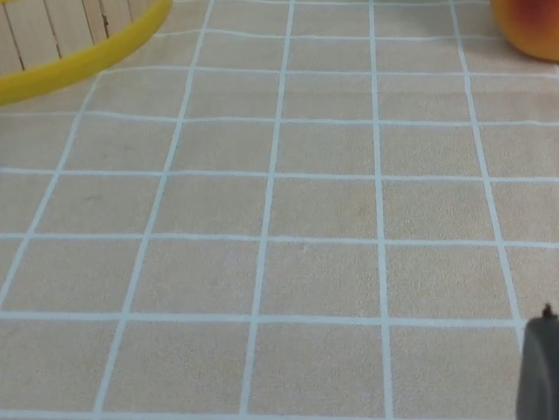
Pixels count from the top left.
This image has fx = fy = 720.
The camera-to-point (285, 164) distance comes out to 33.5 cm.
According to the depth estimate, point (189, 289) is 28.5 cm from the camera.
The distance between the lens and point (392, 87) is 37.4 cm.
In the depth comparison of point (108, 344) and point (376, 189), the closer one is point (108, 344).
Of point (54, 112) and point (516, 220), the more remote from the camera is point (54, 112).
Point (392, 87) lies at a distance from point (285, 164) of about 8.1 cm.
